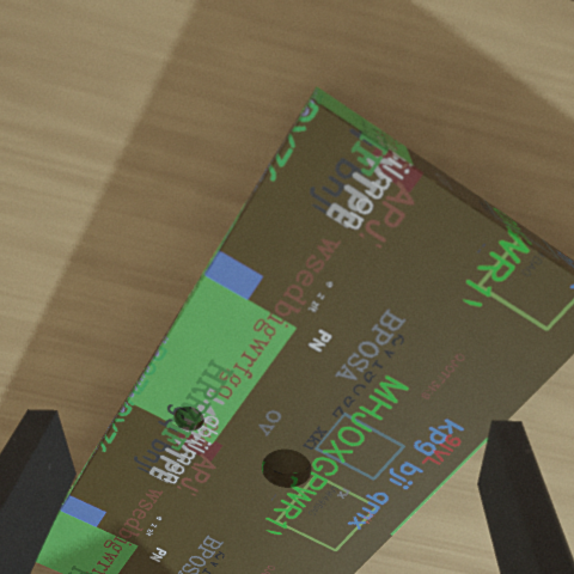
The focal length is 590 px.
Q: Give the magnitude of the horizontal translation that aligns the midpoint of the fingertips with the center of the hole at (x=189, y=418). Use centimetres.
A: 3
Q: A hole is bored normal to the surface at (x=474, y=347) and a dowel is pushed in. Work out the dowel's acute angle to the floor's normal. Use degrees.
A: 0
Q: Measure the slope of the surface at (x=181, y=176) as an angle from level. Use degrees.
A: 0
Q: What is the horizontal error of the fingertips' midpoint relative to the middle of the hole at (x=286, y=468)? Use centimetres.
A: 4
